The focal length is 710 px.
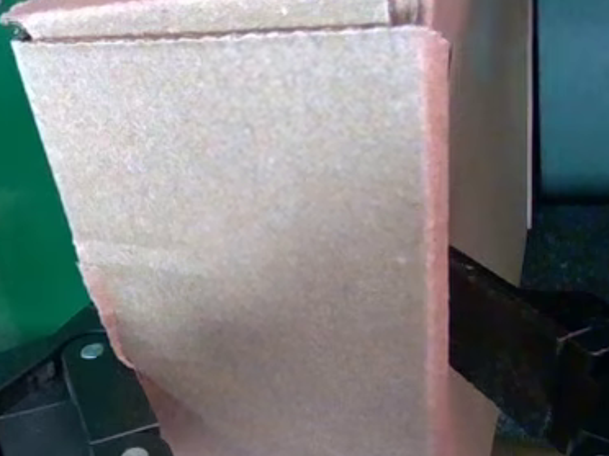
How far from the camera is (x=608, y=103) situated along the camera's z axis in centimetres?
33.0

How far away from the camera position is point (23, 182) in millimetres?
1363

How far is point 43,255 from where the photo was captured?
1.459 m

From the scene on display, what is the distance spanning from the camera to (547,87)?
1.098 feet

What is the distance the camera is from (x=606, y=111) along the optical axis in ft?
1.089

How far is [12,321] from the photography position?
63.23 inches

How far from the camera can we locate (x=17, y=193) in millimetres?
1383
